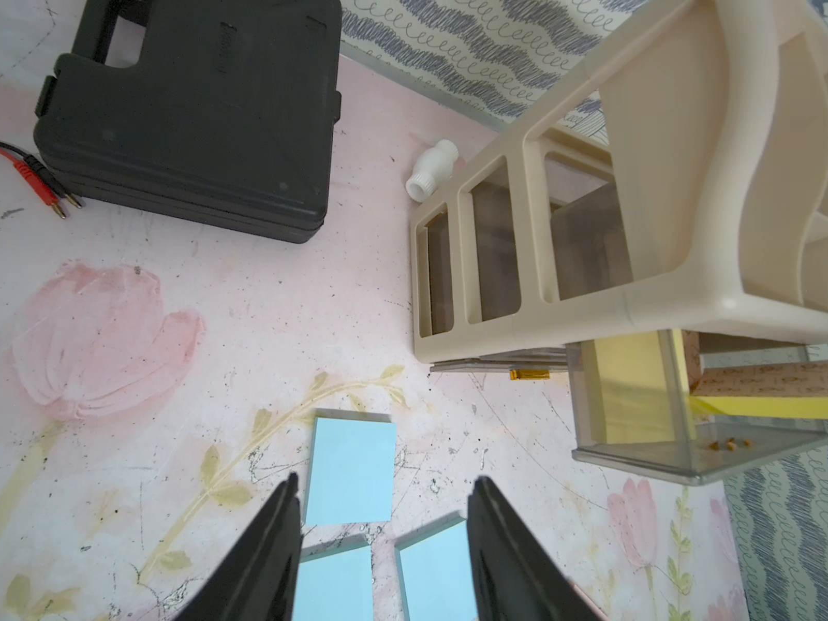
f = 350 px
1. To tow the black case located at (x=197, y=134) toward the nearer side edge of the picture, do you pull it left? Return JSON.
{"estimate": "yes"}
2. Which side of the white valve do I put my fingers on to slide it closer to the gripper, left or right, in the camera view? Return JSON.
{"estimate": "right"}
